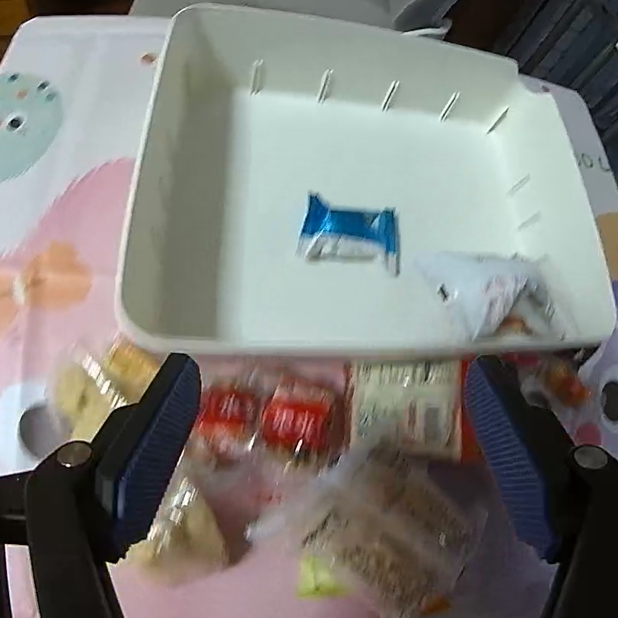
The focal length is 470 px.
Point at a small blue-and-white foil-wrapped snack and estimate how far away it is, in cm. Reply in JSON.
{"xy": [352, 235], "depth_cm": 33.1}
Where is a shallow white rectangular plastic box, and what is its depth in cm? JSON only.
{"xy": [208, 154], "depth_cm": 35.8}
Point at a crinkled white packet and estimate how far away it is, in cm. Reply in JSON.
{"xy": [489, 293], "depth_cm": 30.0}
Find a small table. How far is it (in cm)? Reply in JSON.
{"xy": [41, 214], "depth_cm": 30.7}
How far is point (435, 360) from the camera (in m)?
0.294
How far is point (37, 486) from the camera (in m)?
0.064
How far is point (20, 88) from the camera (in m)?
0.344
